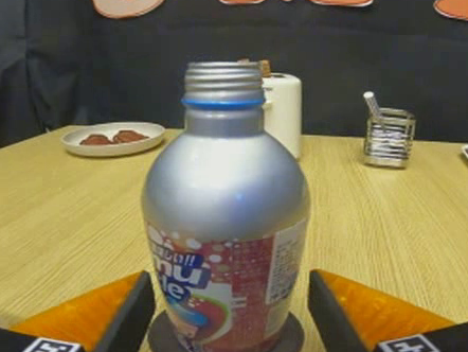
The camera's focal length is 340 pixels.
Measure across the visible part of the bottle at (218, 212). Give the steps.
True size ≈ 6.3 cm
Endpoints: (143, 212), (308, 212)
Size in the image = 308 - 143 = 165 px
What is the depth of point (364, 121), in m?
0.73
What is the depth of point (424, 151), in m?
0.58
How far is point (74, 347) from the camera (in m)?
0.07
